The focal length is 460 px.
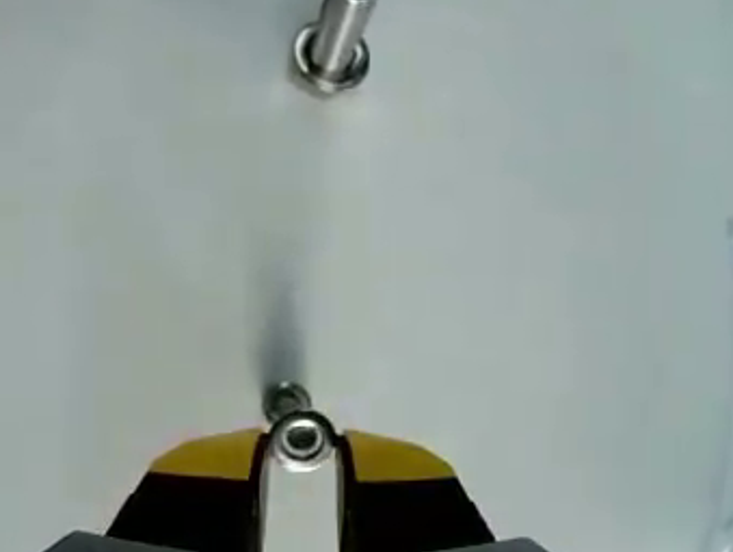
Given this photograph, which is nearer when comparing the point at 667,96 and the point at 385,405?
the point at 385,405

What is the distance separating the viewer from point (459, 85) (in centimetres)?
22.1

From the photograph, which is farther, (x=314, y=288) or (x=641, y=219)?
(x=641, y=219)

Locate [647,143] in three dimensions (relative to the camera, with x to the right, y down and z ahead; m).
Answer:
(0.194, -0.081, 0.259)

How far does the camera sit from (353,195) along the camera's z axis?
19.9cm

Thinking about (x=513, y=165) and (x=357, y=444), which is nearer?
(x=357, y=444)

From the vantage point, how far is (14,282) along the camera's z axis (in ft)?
0.507

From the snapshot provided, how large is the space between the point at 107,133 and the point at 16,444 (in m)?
0.148

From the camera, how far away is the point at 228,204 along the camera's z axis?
18.4cm

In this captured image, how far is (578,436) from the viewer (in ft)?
0.722

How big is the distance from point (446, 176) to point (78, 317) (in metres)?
0.176

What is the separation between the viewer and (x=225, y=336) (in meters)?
0.178

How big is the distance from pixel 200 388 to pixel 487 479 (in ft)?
0.461

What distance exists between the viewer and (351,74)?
0.188 m

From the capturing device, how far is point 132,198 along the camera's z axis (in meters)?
0.173

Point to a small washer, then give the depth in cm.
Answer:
[297, 438], 12.2 cm

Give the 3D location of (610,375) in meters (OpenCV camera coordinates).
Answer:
(0.140, 0.057, 0.229)

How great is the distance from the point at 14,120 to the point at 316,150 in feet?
0.484

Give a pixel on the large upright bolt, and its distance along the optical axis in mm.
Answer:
(338, 11), 148 mm
